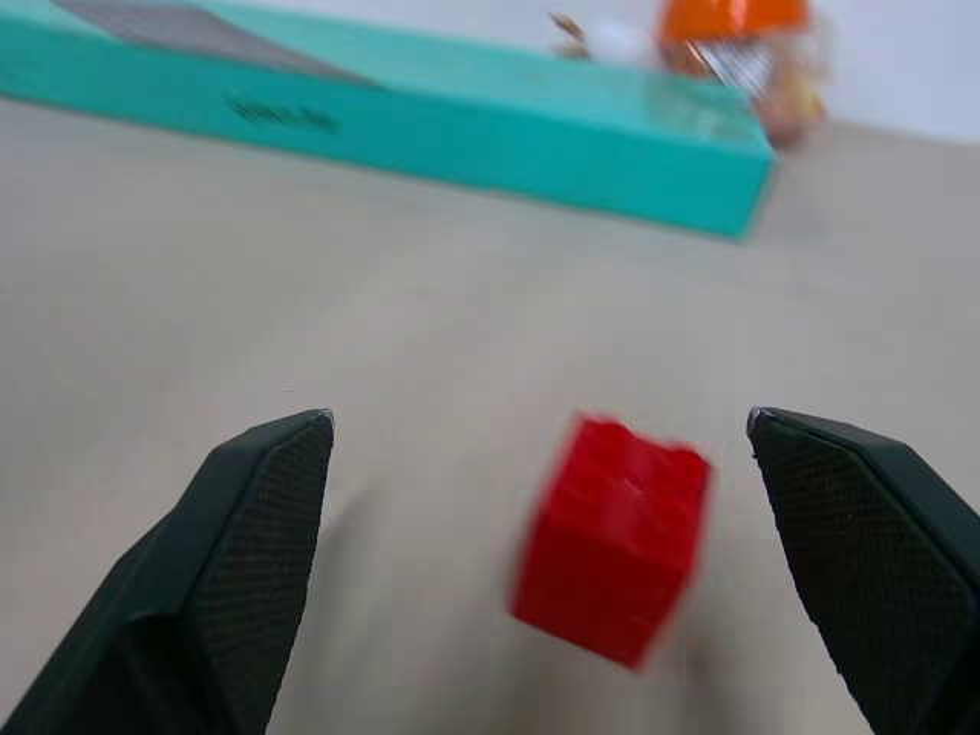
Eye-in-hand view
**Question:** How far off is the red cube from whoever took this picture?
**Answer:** Around 4.0 inches

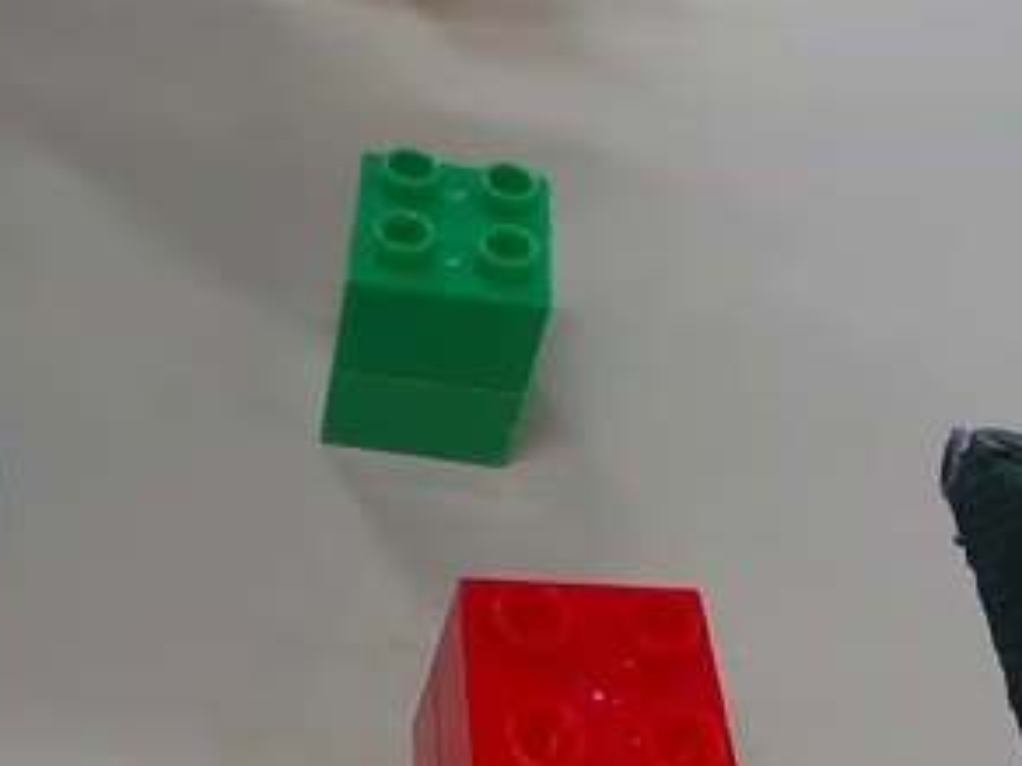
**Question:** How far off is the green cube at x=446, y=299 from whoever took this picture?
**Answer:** Around 8.1 inches

